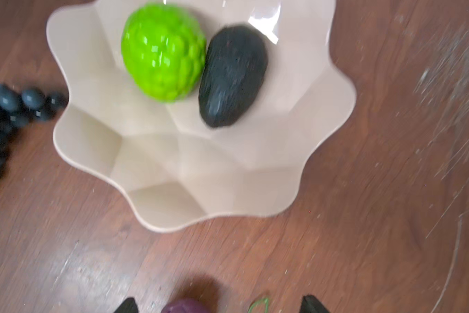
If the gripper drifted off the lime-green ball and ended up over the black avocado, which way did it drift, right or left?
Right.

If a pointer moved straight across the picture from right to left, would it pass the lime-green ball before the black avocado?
No.

